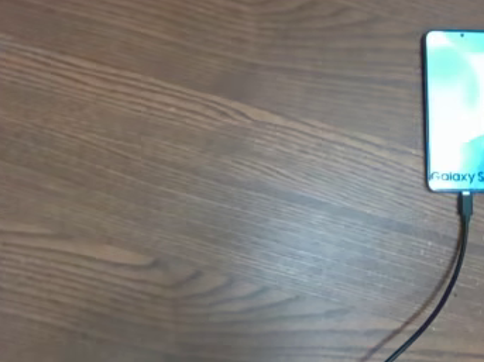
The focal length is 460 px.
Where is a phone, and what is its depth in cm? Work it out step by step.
Location: (463, 73)
Endpoints: (462, 29), (466, 191)
Span in the image = sqrt((466 - 462)^2 + (191 - 29)^2) = 162 px
True span: about 15.7 cm
Depth = focal length * true span / span in the image = 460 * 15.7 / 162 = 44.6 cm
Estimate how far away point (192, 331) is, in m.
0.413
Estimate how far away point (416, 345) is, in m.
0.426
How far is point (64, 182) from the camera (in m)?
0.414
